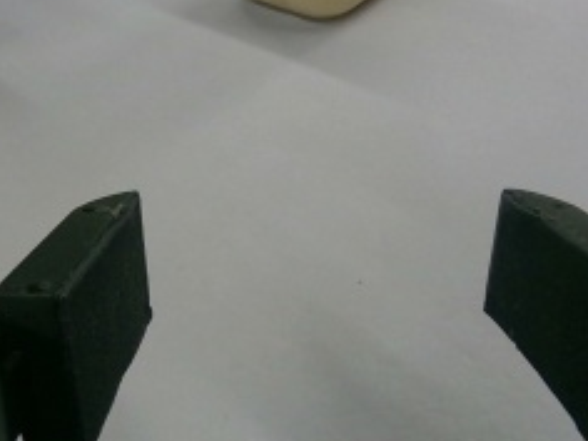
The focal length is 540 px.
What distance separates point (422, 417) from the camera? 144 mm.
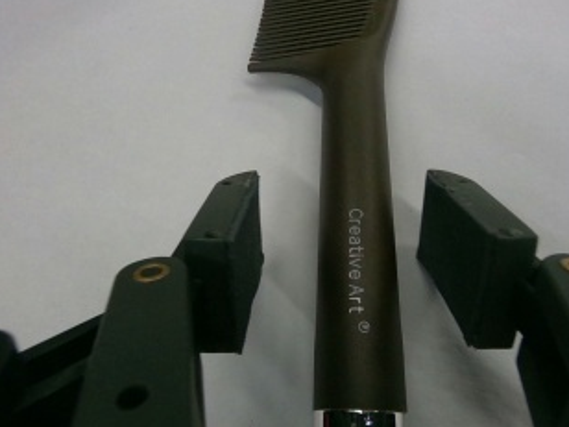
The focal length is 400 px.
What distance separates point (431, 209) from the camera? 88 mm.
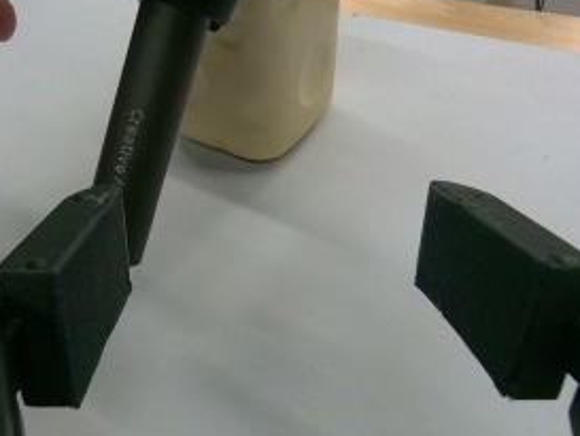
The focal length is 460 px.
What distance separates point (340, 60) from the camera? 332 mm.
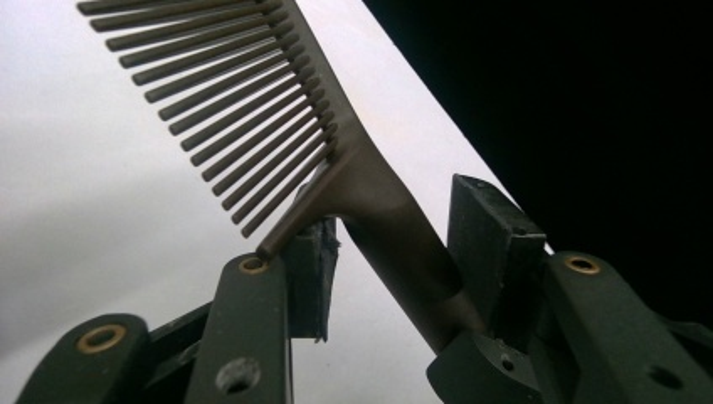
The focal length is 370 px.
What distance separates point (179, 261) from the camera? 175 mm.
